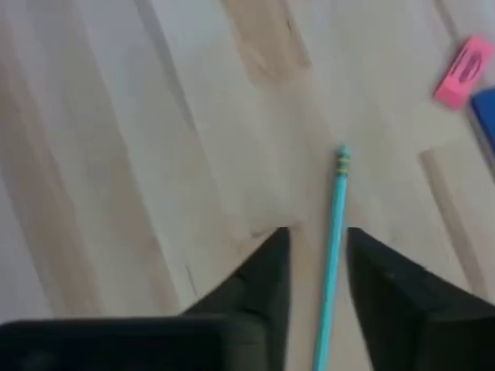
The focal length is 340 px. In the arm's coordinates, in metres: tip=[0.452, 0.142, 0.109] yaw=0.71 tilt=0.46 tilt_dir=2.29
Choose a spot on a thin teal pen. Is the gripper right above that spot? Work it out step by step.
Thin teal pen: at (343, 153)
Spot straight below the gripper: (310, 228)
Error right in the picture ≈ 0.021 m
Error up in the picture ≈ 0.048 m
Picture right, in the arm's axes = (cos(yaw), sin(yaw)) = (cos(0.71), sin(0.71)) = (0.758, 0.652)
Picture up, in the arm's axes = (-sin(yaw), cos(yaw)) = (-0.652, 0.758)
Move = error right * picture right + error up * picture up = 0.021 * (0.758, 0.652) + 0.048 * (-0.652, 0.758) = (-0.015, 0.050) m
Goal = tip + move = (0.452, 0.142) + (-0.015, 0.050) = (0.437, 0.192) m
Distance to move = sqrt((-0.015)^2 + 0.050^2) = 0.052 m
Lined up (within 0.02 m)? 0.052 >= 0.02, so no
